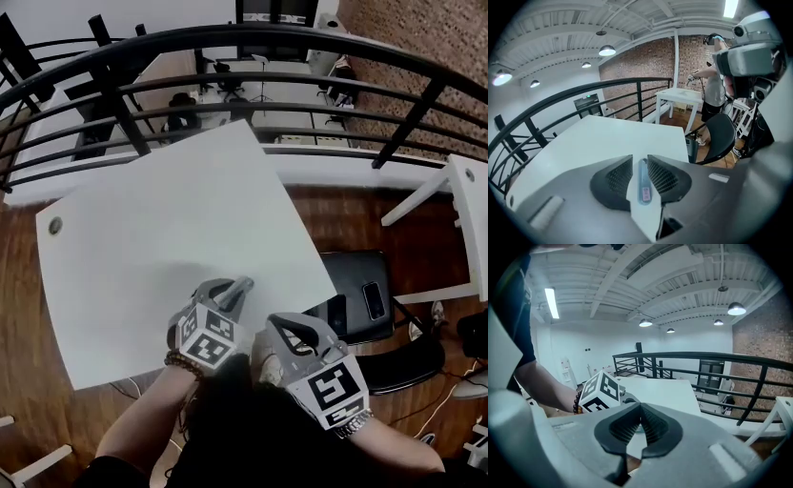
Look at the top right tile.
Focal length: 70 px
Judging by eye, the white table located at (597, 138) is 0.9 feet from the camera.
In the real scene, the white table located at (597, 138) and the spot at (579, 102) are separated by 19.2 feet, point to point.
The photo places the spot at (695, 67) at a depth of 4.8 feet.
